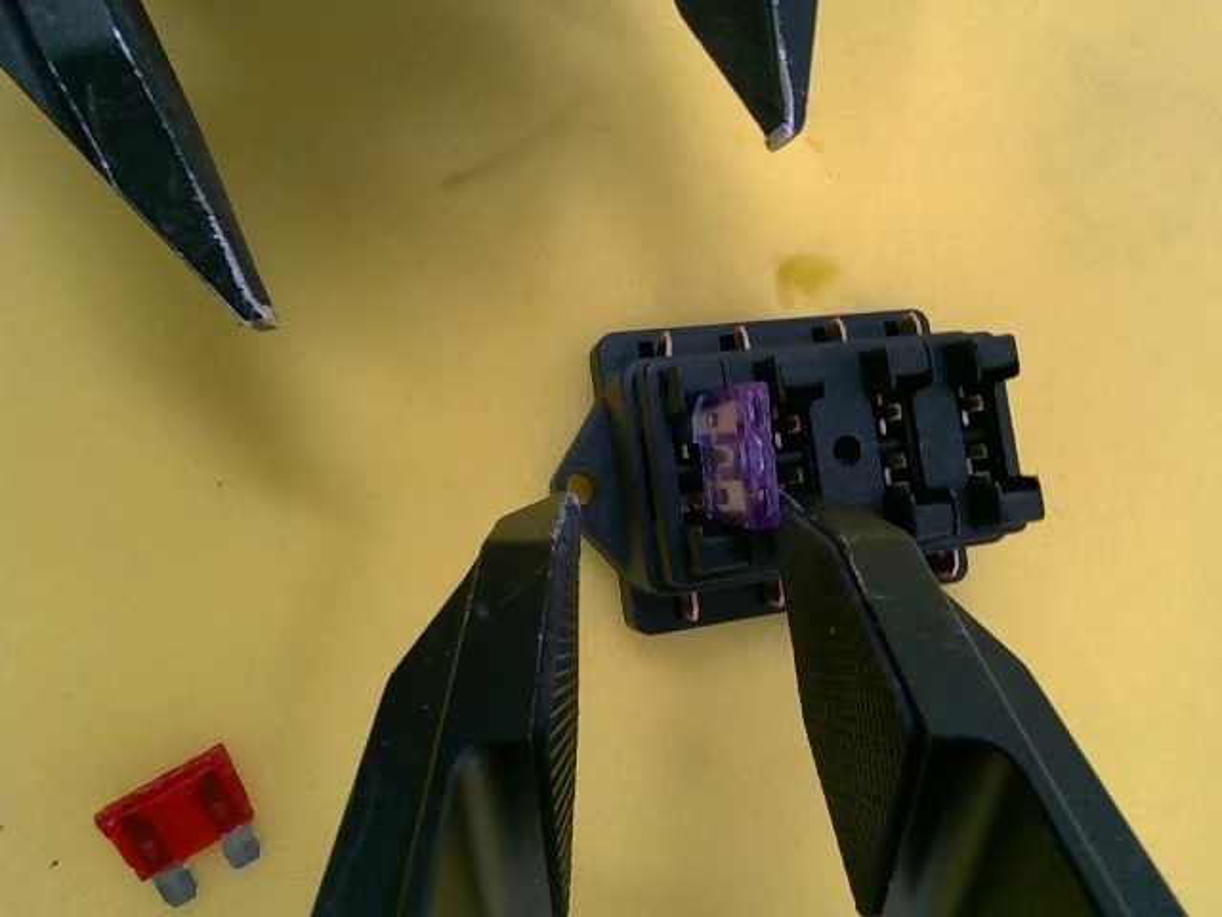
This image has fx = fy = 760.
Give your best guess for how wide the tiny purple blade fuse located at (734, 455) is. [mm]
12 mm
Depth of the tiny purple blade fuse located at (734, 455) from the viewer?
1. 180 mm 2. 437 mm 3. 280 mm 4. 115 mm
4
